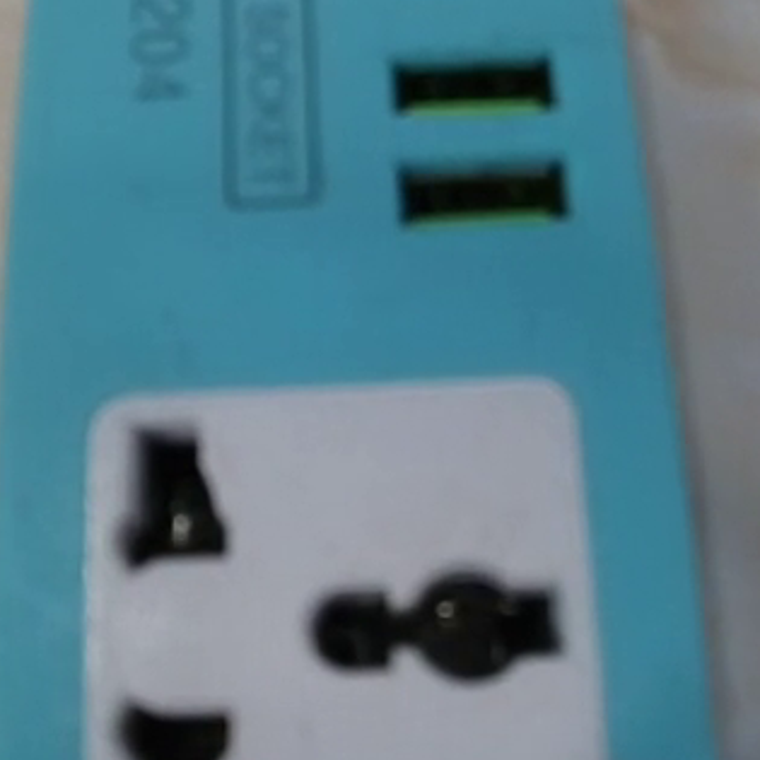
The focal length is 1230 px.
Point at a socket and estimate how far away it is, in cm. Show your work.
Position in the image: (334, 305)
Endpoints: (3, 330), (664, 330)
Size in pixels = 664 - 3 = 661 px
True size ≈ 4.7 cm
Depth = focal length × true size / size in pixels = 1230 × 4.7 / 661 = 8.7 cm
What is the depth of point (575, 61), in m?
0.092
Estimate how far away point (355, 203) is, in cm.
8.8
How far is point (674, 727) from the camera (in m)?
0.076
